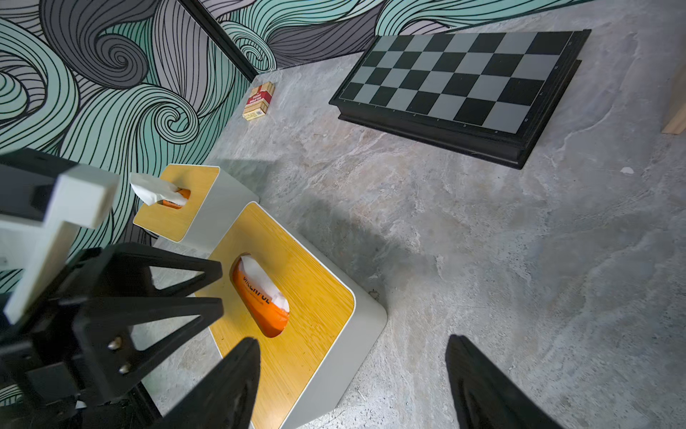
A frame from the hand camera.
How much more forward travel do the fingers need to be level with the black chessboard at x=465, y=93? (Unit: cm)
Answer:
26.9
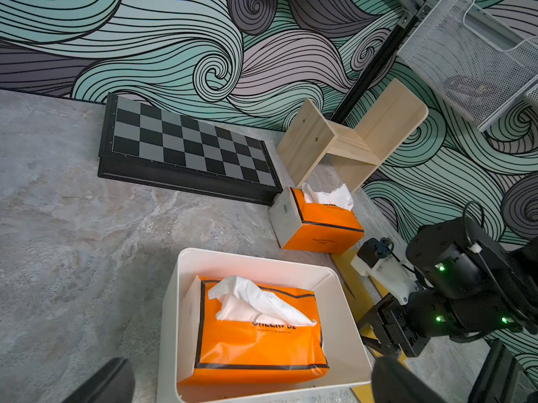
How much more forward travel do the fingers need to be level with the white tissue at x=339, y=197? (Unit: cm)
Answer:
37.7
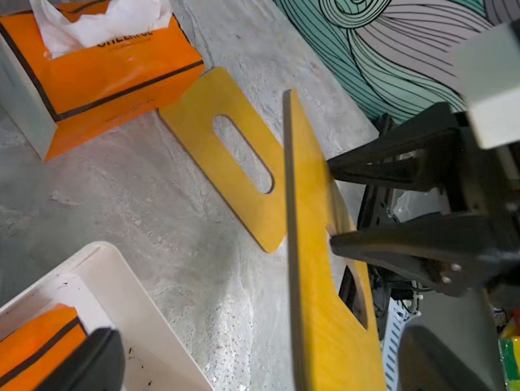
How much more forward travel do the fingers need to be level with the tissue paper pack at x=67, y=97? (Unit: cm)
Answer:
16.9
